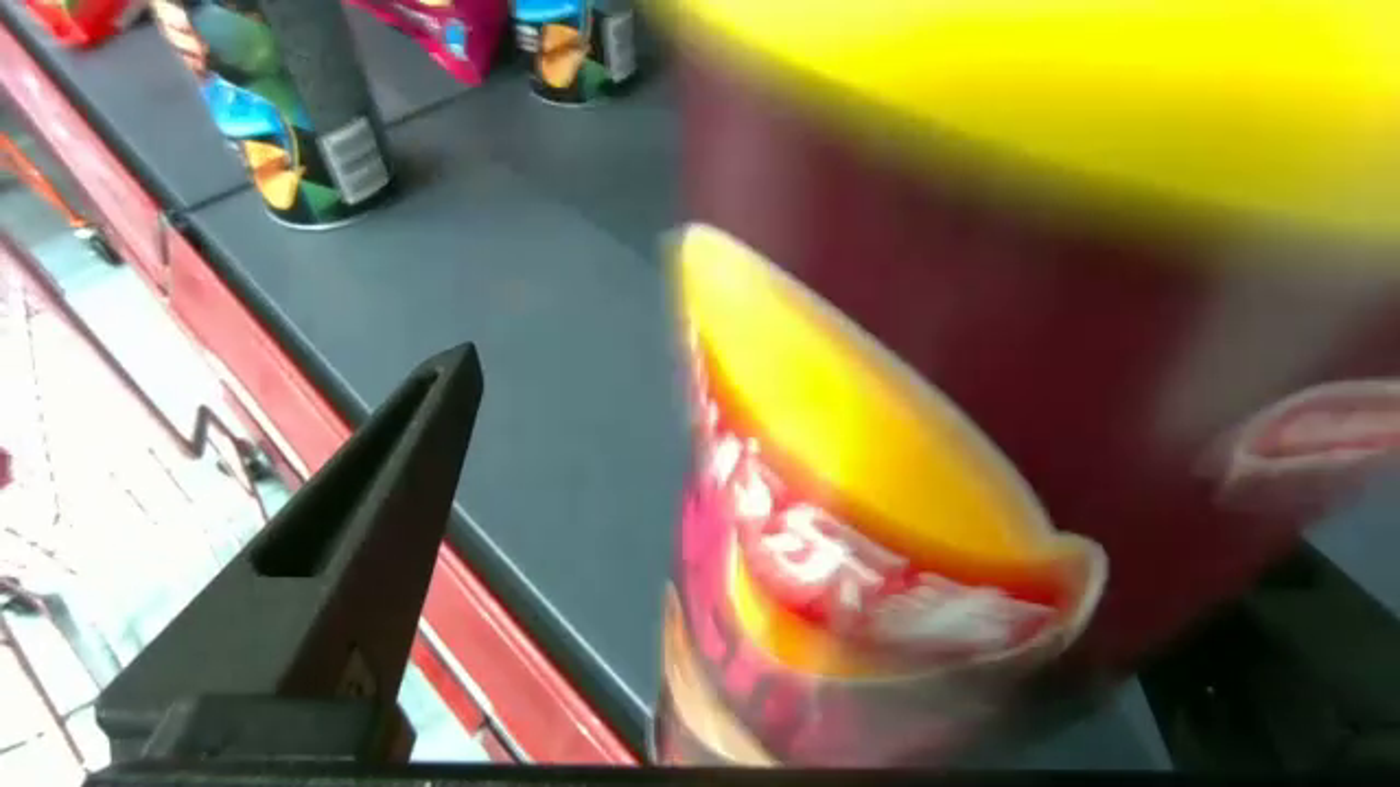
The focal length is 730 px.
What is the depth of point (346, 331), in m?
0.296
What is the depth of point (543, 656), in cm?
21.8
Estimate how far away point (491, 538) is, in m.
0.238
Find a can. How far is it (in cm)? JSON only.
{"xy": [265, 51], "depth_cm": 27.2}
